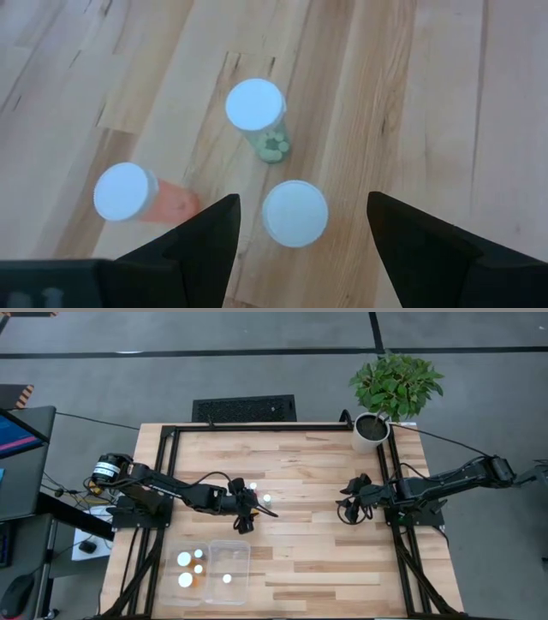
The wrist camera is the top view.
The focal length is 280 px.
### Report the depth value at the white-capped bottle at (295, 213). [mm] Just the number.
109

### Measure the straight-line distance from the white-capped bottle at (295, 213) to the surface at (386, 158). [mm] Just the number.
90

### Report the depth value at the surface at (181, 84). [mm] Just the number.
209

### How far away does the surface at (79, 217) sit from the point where this was shot? [mm] Just the number.
188

### Quick one: the surface at (396, 239) or the surface at (25, 295), which is farther out from the camera?
surface at (396, 239)

### Camera-to-surface at (386, 158) range? [mm] Just the number.
172

### Guess how far the surface at (334, 67) is from the lens. [mm] Just the number.
196

### Can you tell if the surface at (468, 49) is more than 90 millimetres away from the camera?
yes

